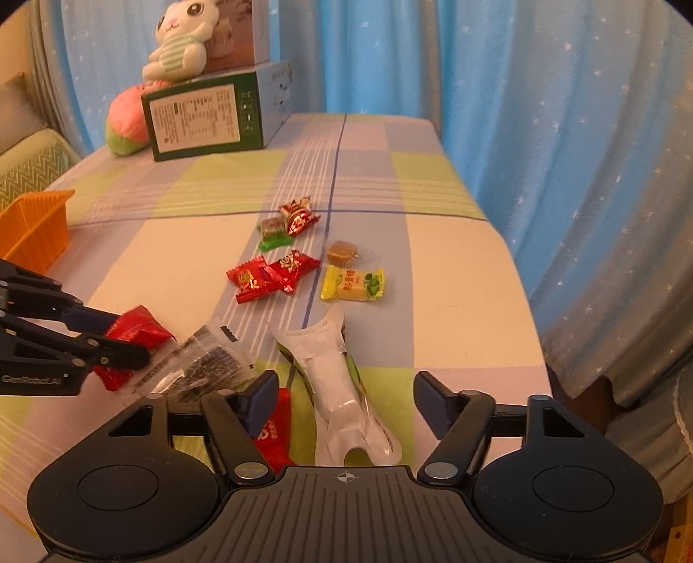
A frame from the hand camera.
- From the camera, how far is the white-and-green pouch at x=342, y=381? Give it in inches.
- Approx. 6.6 in.
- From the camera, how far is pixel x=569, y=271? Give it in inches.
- Approx. 30.1 in.
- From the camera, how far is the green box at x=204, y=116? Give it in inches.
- Approx. 15.7 in.
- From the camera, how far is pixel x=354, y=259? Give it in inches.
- Approx. 10.6 in.
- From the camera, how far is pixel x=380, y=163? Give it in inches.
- Approx. 15.7 in.
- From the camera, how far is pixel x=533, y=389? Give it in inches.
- Approx. 7.2 in.
